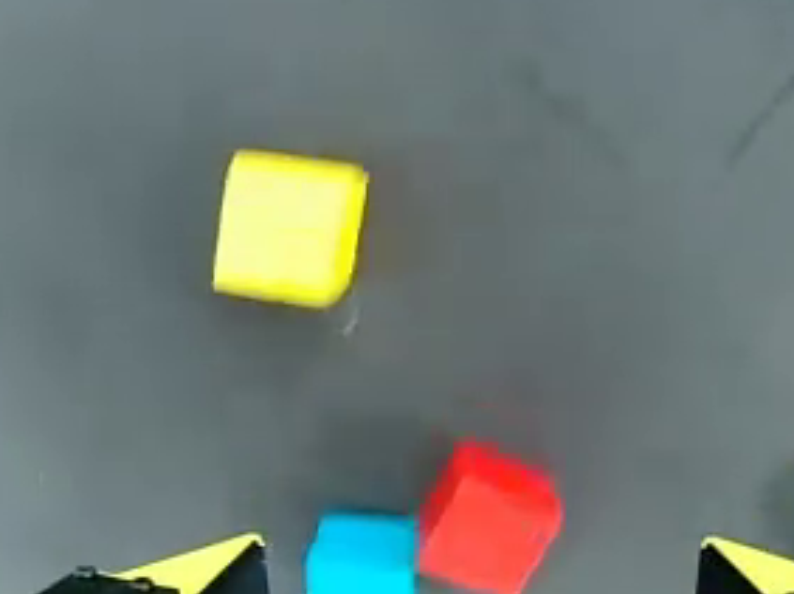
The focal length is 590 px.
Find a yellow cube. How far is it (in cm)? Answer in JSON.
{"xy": [288, 235], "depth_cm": 13.3}
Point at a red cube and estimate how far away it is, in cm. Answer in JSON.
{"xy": [494, 508], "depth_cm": 15.0}
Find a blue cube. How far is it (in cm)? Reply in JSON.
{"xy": [361, 555], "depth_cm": 15.9}
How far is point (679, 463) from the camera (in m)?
0.182
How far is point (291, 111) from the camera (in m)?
0.155
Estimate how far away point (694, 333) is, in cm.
17.4
